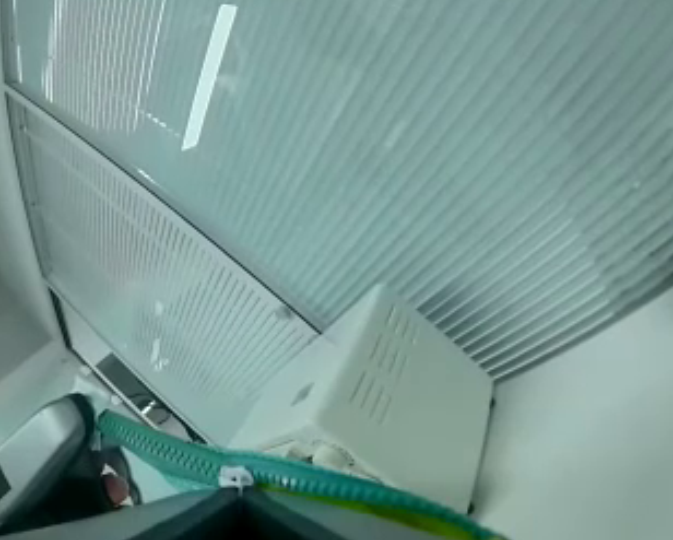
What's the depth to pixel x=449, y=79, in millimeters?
420
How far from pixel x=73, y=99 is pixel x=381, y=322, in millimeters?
866
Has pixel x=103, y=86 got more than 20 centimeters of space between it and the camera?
yep
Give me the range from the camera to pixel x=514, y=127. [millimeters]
421
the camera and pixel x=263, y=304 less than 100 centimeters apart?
yep
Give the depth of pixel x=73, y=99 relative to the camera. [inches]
24.3
